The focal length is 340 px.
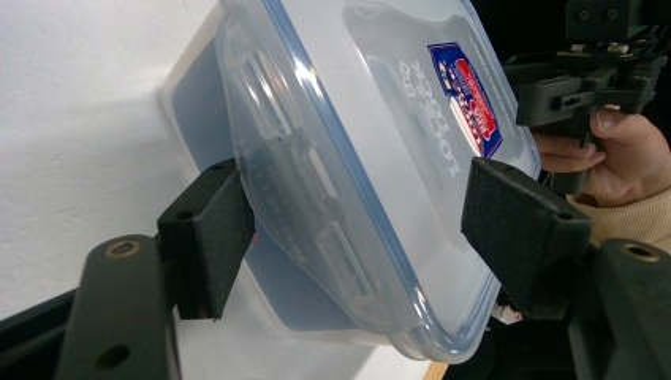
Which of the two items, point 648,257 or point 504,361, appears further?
point 504,361

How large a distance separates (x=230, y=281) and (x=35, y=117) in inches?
2.91

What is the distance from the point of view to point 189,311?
0.231 feet

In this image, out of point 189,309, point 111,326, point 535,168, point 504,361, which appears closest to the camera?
point 111,326

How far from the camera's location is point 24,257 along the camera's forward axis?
0.280 feet

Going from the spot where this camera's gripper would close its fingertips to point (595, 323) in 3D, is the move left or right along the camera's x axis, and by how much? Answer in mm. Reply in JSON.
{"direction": "right", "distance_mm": 36}

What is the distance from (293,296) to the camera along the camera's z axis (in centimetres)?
11.8

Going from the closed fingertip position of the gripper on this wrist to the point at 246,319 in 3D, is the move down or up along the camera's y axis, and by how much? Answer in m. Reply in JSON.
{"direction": "down", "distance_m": 0.044}

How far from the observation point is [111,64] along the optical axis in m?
0.115

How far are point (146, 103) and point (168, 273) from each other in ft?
0.263

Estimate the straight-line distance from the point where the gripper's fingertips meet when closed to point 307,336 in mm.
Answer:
57

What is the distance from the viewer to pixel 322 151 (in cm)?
7.9

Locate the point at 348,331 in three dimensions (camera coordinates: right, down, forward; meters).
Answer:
(0.004, 0.045, 0.108)

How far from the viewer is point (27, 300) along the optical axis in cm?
8.3

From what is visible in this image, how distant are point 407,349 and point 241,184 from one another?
60 mm

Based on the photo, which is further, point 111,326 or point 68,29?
point 68,29

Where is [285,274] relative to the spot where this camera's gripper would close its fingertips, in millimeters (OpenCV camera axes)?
(-26, 25, 0)

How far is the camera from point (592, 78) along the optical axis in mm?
202

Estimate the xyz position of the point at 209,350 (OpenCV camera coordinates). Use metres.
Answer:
(-0.041, 0.052, 0.110)

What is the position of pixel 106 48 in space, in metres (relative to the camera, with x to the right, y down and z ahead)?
(-0.078, -0.048, 0.116)

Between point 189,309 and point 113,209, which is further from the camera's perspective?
point 113,209

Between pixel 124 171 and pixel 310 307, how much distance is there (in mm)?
74

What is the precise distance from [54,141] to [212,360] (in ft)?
0.264

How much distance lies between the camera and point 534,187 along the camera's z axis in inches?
3.08

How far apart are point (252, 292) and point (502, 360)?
43.9 centimetres

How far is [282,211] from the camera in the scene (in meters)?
0.088

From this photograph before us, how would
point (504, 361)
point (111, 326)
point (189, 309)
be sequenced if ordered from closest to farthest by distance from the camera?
point (111, 326) < point (189, 309) < point (504, 361)
